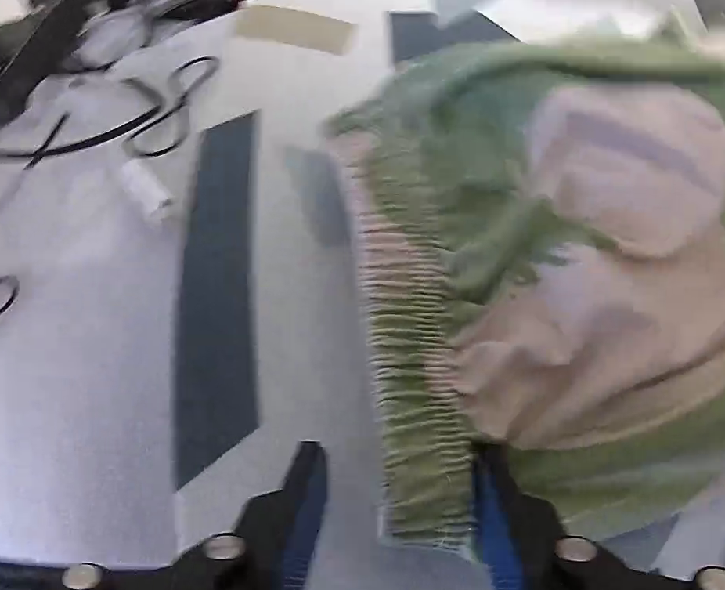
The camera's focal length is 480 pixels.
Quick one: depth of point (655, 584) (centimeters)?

I'd say 6.0 centimeters.

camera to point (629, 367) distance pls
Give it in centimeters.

Roughly 10.9 centimeters from the viewpoint.

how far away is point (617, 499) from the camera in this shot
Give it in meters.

Approximately 0.105 meters.

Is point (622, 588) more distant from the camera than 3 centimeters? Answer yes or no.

yes

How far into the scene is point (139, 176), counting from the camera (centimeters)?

It's 17.2 centimeters away.

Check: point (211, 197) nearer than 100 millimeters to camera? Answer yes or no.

no

